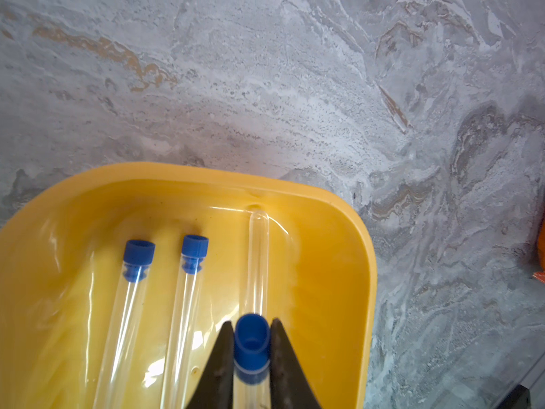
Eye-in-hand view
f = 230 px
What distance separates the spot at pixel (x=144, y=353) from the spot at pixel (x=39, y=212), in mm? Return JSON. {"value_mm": 110}
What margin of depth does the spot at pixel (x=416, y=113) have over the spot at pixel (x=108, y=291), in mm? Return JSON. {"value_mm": 114}
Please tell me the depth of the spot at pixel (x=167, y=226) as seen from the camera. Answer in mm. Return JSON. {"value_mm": 136}
